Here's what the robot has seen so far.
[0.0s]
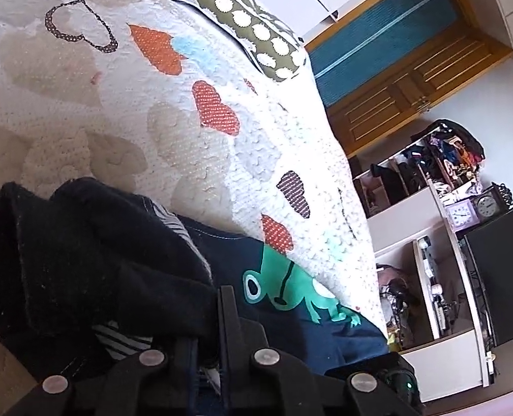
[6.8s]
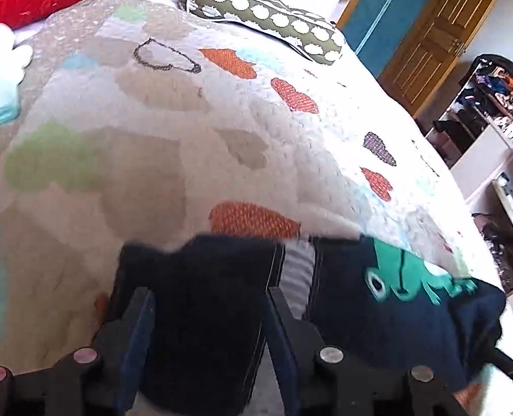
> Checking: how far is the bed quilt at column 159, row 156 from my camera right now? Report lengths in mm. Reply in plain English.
Estimated at 265 mm.
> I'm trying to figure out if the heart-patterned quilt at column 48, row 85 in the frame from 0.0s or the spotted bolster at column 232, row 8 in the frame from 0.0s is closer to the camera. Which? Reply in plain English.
It's the heart-patterned quilt.
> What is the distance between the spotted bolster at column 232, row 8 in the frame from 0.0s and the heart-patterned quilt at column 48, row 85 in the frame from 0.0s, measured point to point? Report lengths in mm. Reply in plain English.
Estimated: 454 mm.
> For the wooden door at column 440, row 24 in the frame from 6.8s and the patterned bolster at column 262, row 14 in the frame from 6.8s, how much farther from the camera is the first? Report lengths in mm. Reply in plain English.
Approximately 1571 mm.
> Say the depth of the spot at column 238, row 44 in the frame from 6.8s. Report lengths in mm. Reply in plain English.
535 mm, roughly.
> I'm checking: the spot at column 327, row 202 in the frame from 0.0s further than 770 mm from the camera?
No.
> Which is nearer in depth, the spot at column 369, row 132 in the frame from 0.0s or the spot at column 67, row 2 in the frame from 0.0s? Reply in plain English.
The spot at column 67, row 2 in the frame from 0.0s is closest.
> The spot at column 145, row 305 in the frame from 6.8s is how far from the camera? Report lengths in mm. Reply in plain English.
I'd say 102 mm.
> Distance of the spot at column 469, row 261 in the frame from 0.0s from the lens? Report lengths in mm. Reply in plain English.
It's 1546 mm away.
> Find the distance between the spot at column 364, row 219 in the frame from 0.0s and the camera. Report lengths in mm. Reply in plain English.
It's about 632 mm away.
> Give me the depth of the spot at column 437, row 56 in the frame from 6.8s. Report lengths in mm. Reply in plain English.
2188 mm from the camera.
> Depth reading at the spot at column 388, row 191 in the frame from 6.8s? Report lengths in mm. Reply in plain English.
420 mm from the camera.
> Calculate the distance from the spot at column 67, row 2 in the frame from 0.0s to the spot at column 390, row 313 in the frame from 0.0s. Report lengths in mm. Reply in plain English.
1775 mm
